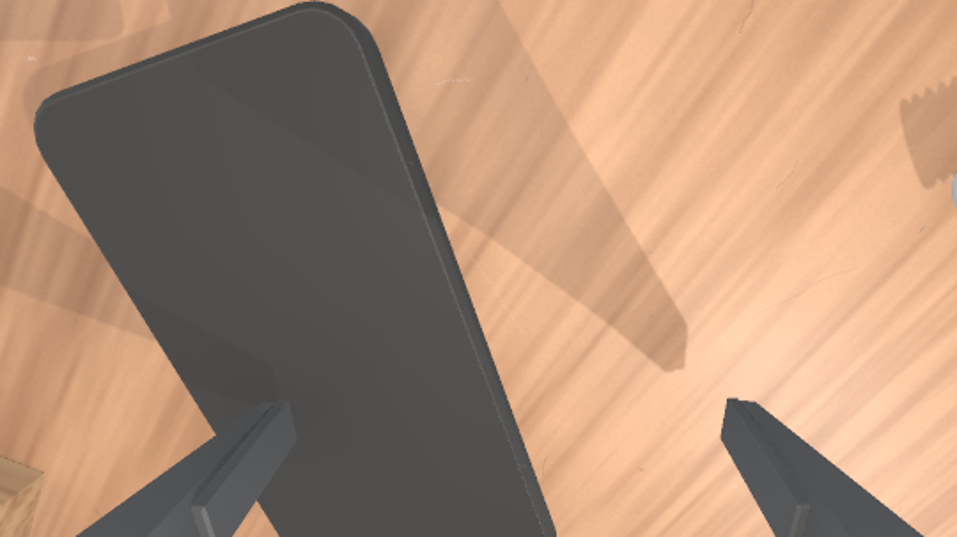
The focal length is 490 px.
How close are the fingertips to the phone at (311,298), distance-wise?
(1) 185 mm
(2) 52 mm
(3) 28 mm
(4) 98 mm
2
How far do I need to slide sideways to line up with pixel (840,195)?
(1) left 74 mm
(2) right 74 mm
2
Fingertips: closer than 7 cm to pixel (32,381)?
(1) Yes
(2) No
2
